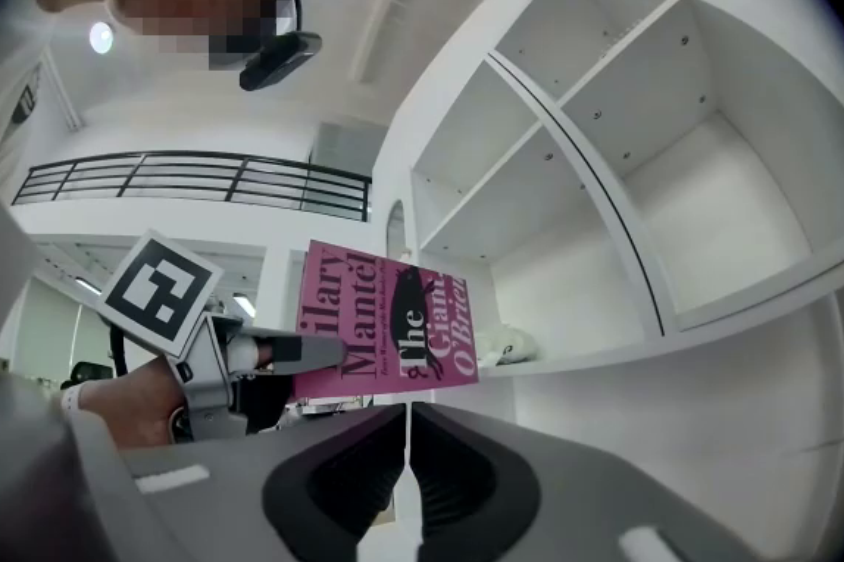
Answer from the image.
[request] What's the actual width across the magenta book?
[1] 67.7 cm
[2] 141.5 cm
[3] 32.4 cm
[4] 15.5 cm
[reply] 4
